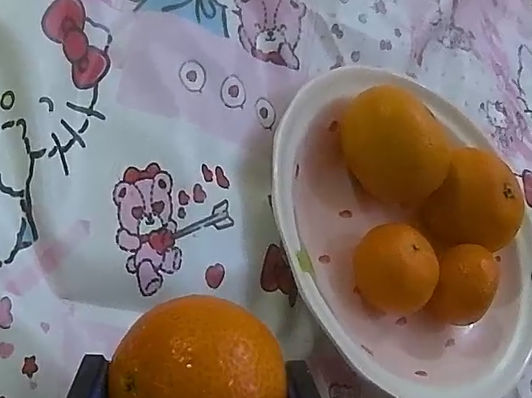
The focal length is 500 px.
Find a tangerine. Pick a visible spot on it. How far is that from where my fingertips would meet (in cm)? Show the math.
Where the fingertips would meet: pixel (191, 375), depth: about 13.1 cm
Tangerine: pixel (196, 371), depth: about 9.9 cm
Ahead = object depth - fingertip depth = 9.9 - 13.1 = -3.2 cm
Right of the fingertips: about 0.1 cm
Down from the fingertips: about -0.9 cm
Total distance = sqrt(ahead^2 + right^2 + down^2) = sqrt((-3.2)^2 + 0.1^2 + (-0.9)^2) = 3.3 cm
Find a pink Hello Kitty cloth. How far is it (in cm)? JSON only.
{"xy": [53, 23], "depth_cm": 19.8}
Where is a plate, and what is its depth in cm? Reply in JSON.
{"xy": [432, 367], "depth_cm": 22.8}
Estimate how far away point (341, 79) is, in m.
0.251
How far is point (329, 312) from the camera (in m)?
0.199
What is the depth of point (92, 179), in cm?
19.4
